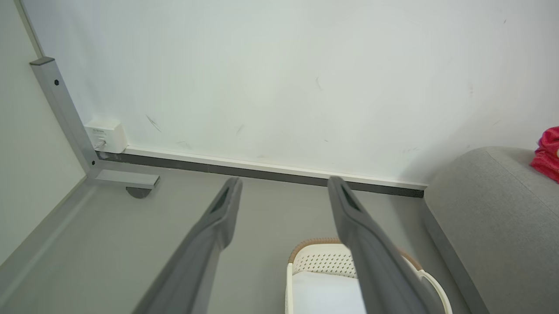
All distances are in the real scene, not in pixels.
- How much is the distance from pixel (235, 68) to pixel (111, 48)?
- 0.316 m
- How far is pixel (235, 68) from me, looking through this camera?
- 0.554 m
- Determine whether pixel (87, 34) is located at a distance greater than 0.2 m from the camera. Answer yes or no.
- yes
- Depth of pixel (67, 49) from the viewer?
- 0.518 m
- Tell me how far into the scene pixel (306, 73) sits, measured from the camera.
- 0.560 m
